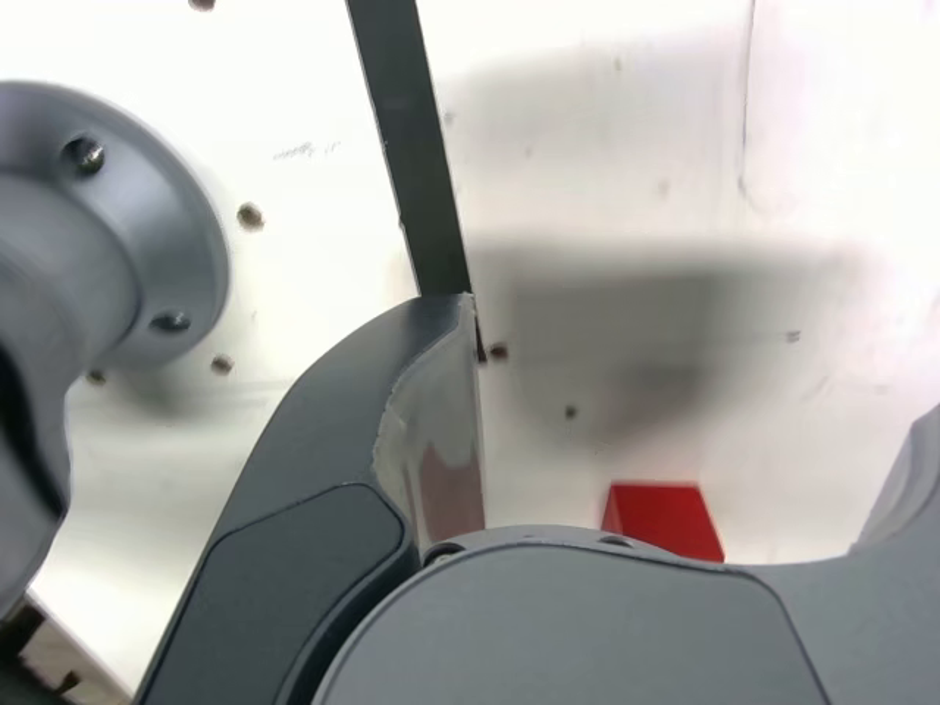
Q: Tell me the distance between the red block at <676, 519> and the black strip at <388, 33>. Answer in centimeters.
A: It comes to 21.8 cm.
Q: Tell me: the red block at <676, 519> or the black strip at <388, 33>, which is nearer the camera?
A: The black strip sits closer.
